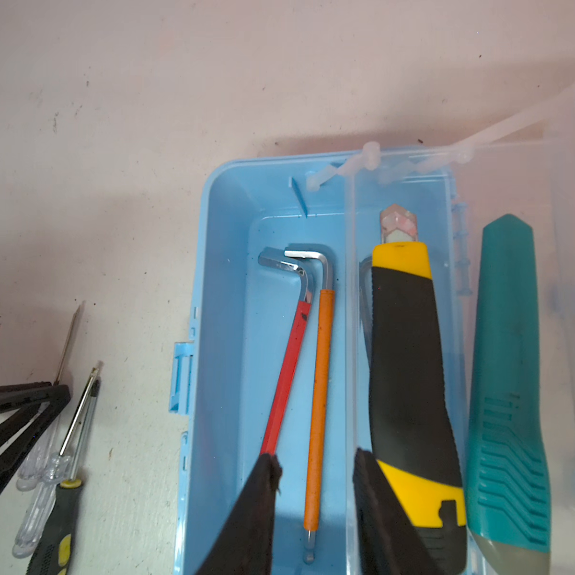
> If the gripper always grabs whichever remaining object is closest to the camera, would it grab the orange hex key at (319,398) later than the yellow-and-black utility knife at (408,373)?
Yes
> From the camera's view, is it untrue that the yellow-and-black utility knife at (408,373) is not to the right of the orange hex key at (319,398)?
Yes
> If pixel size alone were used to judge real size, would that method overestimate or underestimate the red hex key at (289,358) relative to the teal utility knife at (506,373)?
Underestimate
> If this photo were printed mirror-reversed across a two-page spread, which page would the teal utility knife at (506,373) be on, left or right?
Left
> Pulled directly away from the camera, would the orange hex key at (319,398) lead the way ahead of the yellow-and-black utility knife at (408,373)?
Yes
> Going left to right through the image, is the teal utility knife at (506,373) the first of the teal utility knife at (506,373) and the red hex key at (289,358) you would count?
No
